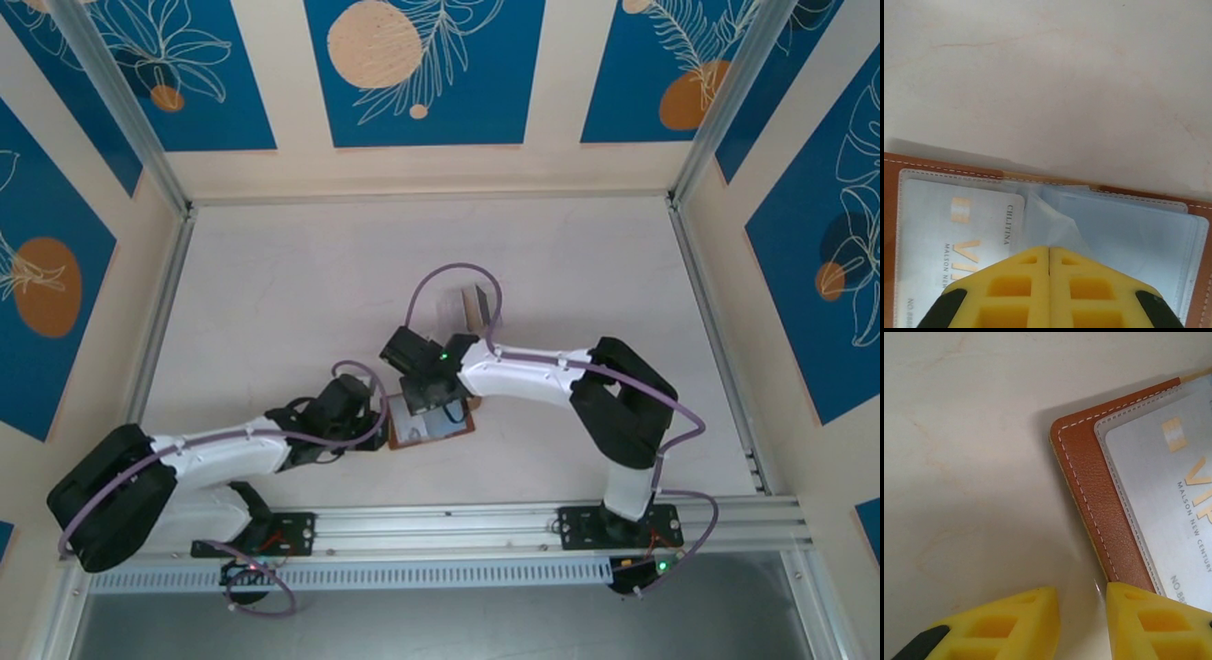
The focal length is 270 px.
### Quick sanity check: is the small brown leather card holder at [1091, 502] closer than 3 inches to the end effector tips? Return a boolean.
true

